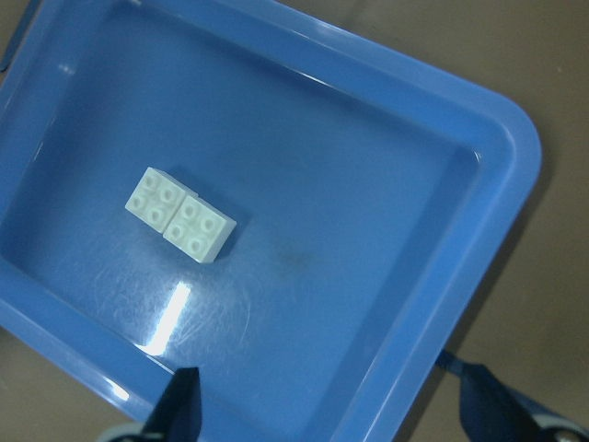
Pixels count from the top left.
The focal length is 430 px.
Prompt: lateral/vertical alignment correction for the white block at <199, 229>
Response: Left: 0.074 m, up: 0.040 m.

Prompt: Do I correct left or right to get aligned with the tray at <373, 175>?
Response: Right.

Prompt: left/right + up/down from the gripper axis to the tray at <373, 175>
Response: Right: 0.036 m, up: 0.074 m.

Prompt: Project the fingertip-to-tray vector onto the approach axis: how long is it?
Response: About 0.119 m.

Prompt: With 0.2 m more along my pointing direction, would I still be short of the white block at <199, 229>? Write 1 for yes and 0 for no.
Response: 0

